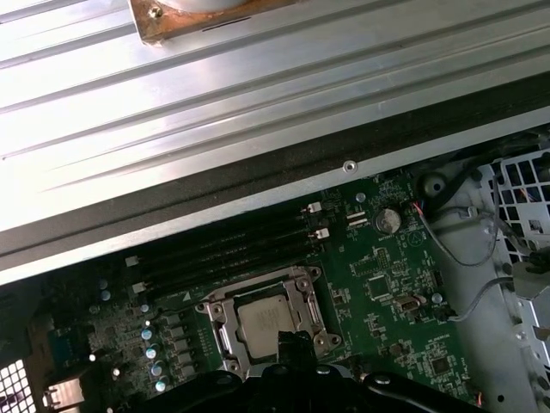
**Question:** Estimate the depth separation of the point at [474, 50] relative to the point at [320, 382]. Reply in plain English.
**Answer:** 186 millimeters.

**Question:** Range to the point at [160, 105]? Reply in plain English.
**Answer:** About 291 millimeters from the camera.

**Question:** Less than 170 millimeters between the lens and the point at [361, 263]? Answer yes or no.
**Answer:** no

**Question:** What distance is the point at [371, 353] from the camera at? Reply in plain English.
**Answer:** Approximately 268 millimeters.

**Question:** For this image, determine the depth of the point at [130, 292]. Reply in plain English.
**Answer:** 263 millimeters.

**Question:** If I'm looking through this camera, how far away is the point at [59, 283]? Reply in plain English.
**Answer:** The depth is 267 millimeters.

